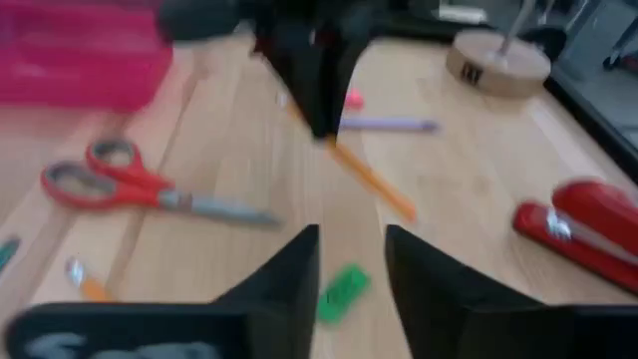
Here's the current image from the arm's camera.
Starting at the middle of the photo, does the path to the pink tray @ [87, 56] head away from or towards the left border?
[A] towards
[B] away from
[A]
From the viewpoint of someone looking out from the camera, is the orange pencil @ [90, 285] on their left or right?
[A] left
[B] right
[A]
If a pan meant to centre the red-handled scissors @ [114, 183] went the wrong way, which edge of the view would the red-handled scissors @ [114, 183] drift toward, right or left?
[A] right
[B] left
[B]
